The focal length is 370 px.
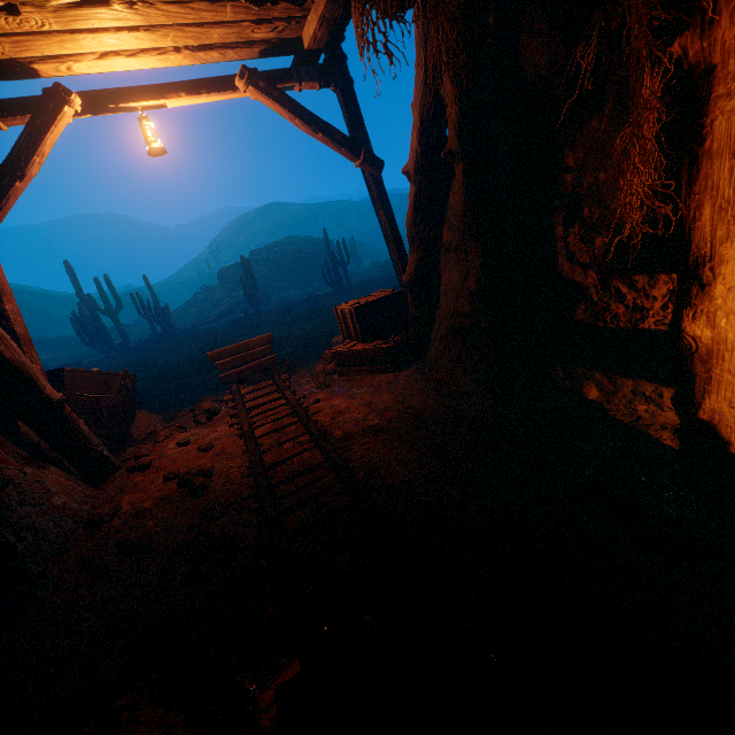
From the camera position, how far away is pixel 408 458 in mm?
3531

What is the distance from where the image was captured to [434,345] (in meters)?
5.29

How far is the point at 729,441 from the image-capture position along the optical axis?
2.16m

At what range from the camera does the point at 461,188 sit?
11.4 feet

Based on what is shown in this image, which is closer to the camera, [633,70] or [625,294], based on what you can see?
[633,70]

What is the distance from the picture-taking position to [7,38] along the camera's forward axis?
11.1 ft

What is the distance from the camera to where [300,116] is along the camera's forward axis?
4934mm

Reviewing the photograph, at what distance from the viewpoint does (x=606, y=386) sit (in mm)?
3512

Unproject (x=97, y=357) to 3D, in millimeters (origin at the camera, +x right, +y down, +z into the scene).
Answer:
(-16800, -606, 22828)

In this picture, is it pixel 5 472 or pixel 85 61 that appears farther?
pixel 85 61

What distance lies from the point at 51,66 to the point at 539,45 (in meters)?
4.82

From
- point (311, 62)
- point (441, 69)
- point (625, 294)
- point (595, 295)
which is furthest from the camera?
point (311, 62)

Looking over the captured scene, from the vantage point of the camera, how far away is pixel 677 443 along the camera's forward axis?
9.45 ft

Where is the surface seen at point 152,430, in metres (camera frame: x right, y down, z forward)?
(-3.52, 1.02, 6.02)

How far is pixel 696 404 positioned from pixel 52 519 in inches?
201

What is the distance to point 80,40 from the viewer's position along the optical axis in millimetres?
3658

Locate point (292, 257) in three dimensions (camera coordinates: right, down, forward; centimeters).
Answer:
(-690, -1005, 3369)

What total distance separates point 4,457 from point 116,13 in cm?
419

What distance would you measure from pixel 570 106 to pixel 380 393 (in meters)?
3.52

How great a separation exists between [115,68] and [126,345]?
21.6 metres

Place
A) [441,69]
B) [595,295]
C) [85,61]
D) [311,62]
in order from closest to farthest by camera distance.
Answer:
[595,295], [441,69], [85,61], [311,62]

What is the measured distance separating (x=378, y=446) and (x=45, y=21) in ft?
16.3

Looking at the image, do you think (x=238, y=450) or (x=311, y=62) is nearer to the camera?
(x=238, y=450)
